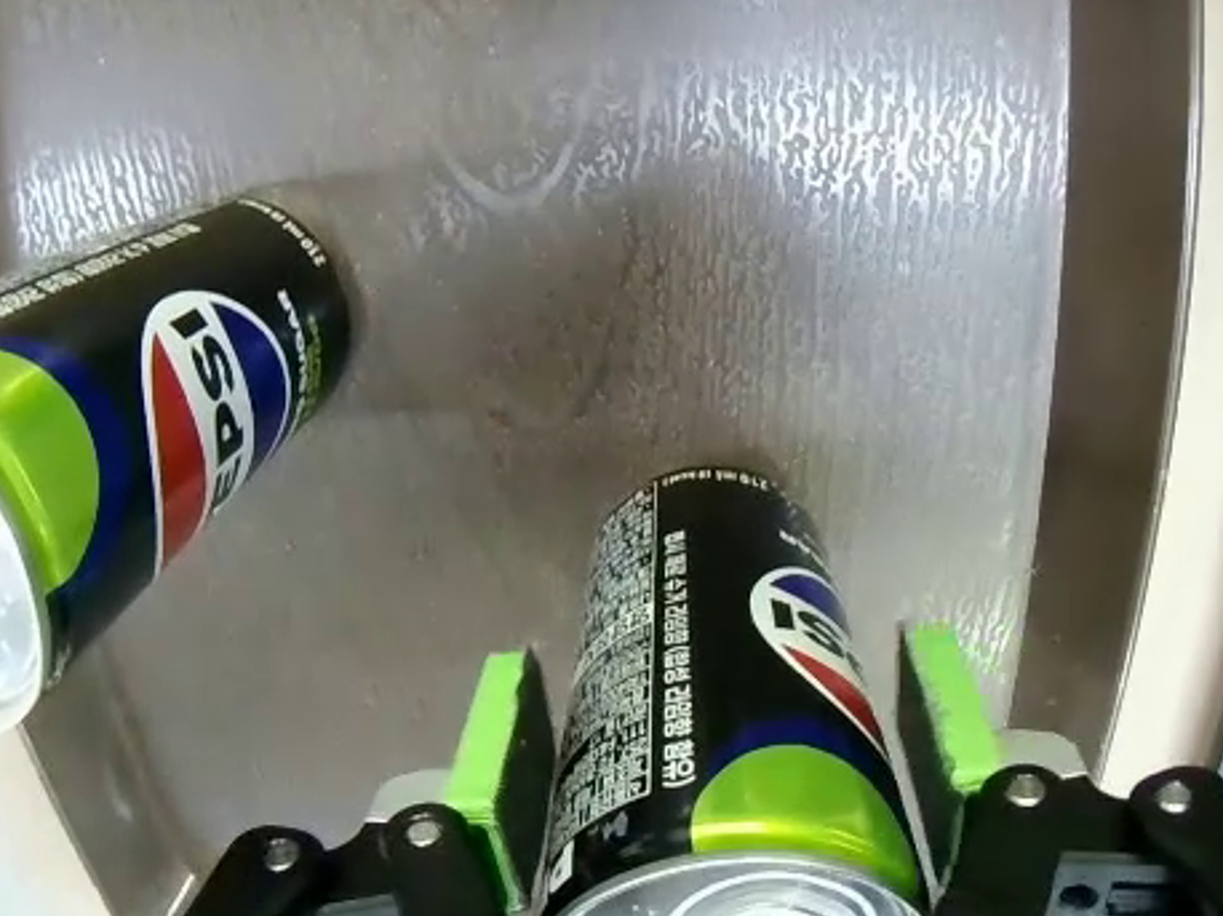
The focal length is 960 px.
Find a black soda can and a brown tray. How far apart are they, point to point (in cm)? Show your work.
Black soda can: at (716, 775), depth ~ 10.3 cm
Brown tray: at (650, 268), depth ~ 19.4 cm
Difference in the image plane ~ 7.2 cm
Depth difference = 19.4 - 10.3 = 9.1 cm
Straight-line distance = sqrt(difference in the image plane**2 + depth difference**2) = sqrt(7.2**2 + 9.1**2) = 11.6 cm
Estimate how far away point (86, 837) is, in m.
0.225
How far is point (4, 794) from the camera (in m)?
0.250
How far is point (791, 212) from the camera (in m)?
0.191
